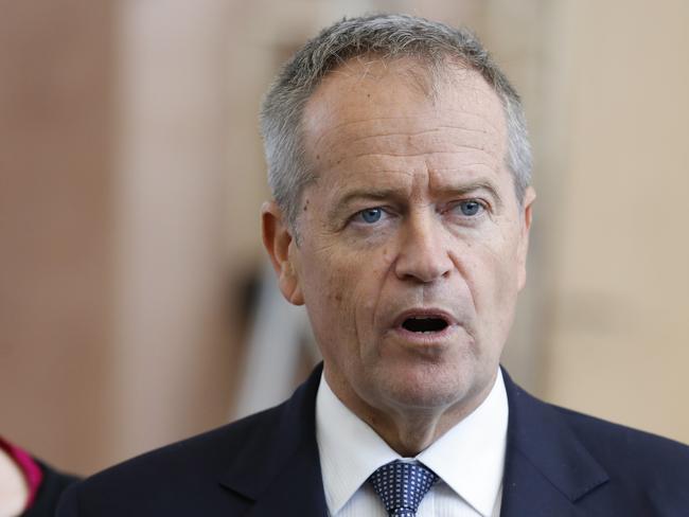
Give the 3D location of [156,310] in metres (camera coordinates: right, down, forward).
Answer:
(-0.87, 0.24, 15.27)

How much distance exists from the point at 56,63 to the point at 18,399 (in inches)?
60.3

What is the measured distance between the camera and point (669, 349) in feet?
49.6

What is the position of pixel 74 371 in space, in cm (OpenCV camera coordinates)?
(-123, 51, 1495)

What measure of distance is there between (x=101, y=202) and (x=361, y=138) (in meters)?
8.46

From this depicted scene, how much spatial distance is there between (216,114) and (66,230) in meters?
0.98

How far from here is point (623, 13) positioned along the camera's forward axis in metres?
15.4

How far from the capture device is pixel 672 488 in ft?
21.7

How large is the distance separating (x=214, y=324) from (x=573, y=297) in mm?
1718

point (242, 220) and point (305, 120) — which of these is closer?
point (305, 120)

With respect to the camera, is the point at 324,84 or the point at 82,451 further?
the point at 82,451

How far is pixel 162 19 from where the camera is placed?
15133 mm

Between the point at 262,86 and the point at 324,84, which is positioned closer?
the point at 324,84

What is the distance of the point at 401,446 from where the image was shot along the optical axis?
6777 mm

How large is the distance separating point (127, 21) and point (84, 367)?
1.58 meters

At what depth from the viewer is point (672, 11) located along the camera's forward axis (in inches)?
599

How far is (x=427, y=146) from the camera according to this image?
21.6 feet

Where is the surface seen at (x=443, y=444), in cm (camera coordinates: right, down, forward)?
(20, 38, 671)

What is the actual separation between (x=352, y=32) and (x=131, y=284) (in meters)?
8.24

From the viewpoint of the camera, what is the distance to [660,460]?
6750mm

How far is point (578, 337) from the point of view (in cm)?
1555
